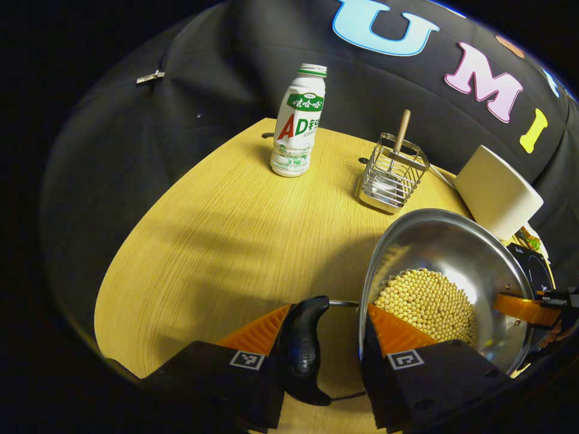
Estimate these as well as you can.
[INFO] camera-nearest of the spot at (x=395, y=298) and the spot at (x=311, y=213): The spot at (x=395, y=298).
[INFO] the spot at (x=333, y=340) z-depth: 0.134 metres.
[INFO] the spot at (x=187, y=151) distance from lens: 0.586 metres.
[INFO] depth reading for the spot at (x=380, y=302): 0.157 metres.
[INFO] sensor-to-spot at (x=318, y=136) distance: 0.441 metres.
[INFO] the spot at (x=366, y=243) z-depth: 0.220 metres.
